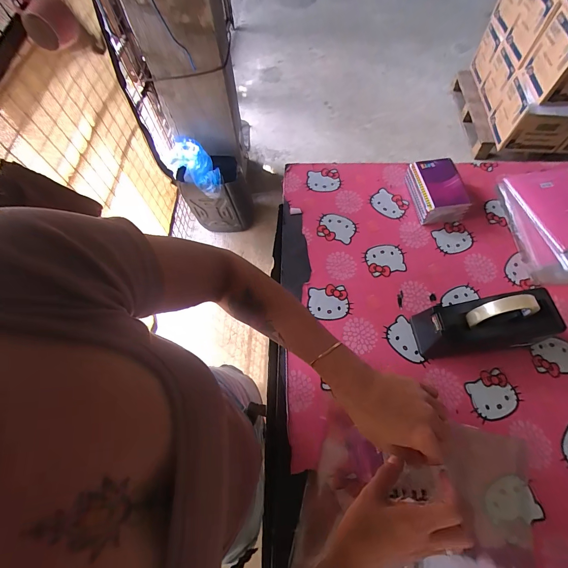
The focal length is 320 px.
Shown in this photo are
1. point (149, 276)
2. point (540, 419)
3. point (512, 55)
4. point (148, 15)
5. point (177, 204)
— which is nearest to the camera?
point (149, 276)

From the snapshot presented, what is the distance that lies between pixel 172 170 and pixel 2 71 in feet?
2.74

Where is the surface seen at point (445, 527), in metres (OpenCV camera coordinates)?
(0.158, 0.239, 0.312)

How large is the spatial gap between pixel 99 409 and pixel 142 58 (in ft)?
4.93

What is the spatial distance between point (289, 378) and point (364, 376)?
0.728 feet

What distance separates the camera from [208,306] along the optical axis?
150.3 centimetres

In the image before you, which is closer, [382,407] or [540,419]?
[382,407]

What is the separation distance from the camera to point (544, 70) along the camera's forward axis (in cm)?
161.4

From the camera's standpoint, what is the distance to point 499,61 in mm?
2109

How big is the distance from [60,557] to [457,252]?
2.382 ft

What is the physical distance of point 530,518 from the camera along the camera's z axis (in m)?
0.46

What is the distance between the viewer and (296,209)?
0.72m

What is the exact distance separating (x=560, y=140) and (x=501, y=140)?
321mm

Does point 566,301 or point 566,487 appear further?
point 566,301

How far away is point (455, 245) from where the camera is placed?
0.68 m

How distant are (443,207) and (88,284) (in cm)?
66.2

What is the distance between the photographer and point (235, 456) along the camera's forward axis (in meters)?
0.37

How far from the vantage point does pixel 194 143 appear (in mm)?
1470

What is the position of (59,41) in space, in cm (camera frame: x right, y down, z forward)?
(-52.4, -56.5, 74.0)

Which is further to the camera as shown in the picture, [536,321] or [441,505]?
[536,321]

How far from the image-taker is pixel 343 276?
0.64 m

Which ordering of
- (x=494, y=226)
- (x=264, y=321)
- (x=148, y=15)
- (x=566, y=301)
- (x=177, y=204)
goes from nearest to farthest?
1. (x=264, y=321)
2. (x=566, y=301)
3. (x=494, y=226)
4. (x=148, y=15)
5. (x=177, y=204)

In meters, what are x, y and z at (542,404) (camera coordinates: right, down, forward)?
(0.432, 0.201, 0.530)
